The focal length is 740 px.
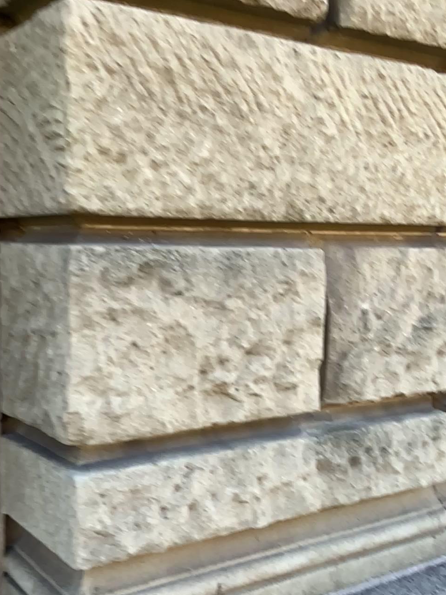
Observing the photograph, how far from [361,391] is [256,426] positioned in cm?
39

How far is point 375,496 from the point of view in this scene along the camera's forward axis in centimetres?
227

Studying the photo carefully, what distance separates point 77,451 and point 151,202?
0.59m

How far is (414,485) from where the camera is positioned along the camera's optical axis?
7.80 ft

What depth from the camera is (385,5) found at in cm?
211

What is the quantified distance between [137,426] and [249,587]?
59 centimetres

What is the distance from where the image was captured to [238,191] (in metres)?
1.84

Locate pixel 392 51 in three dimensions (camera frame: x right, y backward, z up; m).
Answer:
(0.49, -2.21, 0.71)

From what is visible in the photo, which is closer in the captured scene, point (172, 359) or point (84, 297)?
point (84, 297)

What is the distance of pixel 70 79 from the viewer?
1543 millimetres

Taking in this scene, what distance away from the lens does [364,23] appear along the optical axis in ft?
6.85

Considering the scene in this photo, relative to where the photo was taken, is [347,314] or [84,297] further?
[347,314]

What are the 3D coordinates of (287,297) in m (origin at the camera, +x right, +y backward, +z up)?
(0.17, -1.93, 0.00)

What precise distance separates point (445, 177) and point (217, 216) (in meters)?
0.85

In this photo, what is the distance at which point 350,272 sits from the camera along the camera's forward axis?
6.98 feet

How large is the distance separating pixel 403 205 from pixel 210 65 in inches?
30.8

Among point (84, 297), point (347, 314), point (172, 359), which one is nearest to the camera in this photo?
point (84, 297)

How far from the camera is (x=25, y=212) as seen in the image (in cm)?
167

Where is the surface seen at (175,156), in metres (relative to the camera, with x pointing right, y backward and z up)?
(-0.11, -1.73, 0.32)

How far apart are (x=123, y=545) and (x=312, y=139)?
3.70ft

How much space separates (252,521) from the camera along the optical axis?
1.99 meters

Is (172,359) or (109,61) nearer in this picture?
(109,61)

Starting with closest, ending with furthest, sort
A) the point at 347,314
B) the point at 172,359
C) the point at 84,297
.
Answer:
the point at 84,297 < the point at 172,359 < the point at 347,314
